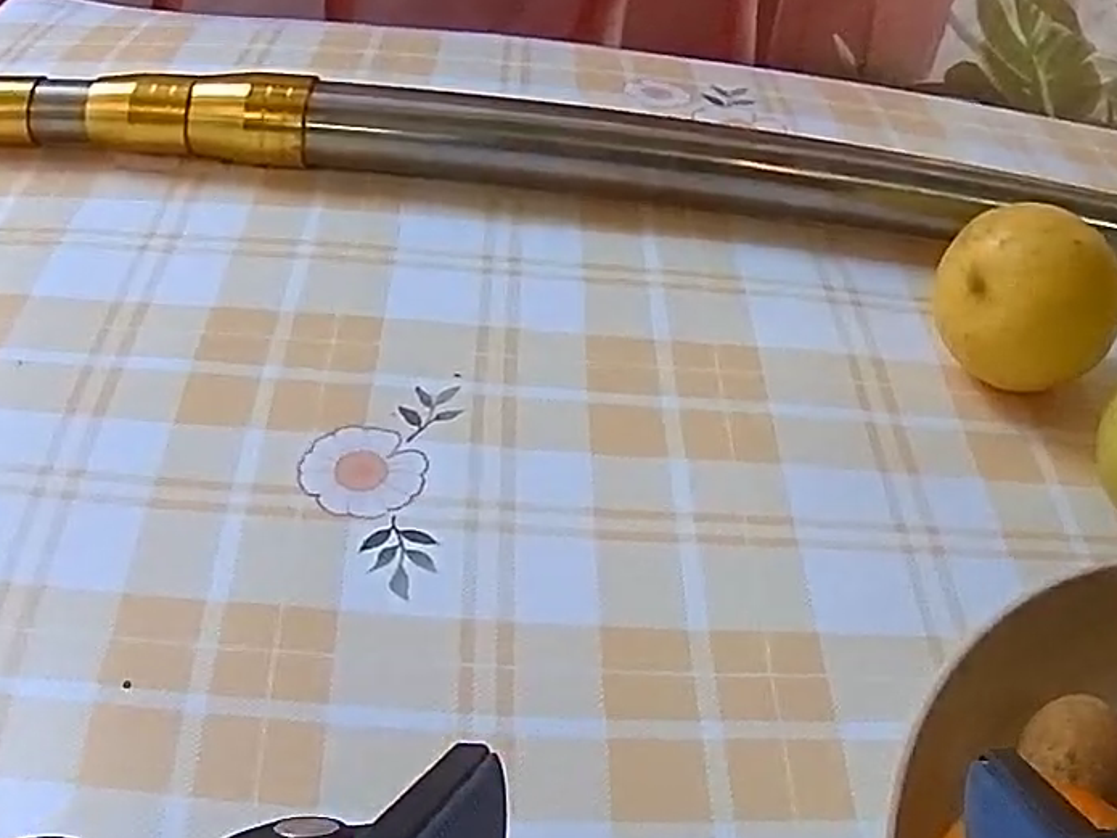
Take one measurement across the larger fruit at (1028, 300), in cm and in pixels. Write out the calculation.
Real size ≈ 5.3 cm
Opposite edges: (1028, 203), (1028, 391)
Apparent size = 391 - 203 = 188 px
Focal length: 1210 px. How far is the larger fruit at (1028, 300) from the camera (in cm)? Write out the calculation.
Distance from the camera = focal length × real size / apparent size = 1210 × 5.3 / 188 = 34.1 cm
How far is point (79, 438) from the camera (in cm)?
26.7
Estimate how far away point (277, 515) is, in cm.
26.4
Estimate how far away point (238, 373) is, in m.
0.295
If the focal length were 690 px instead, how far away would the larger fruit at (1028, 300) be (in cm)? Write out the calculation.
Distance from the camera = focal length × real size / apparent size = 690 × 5.3 / 188 = 19.5 cm
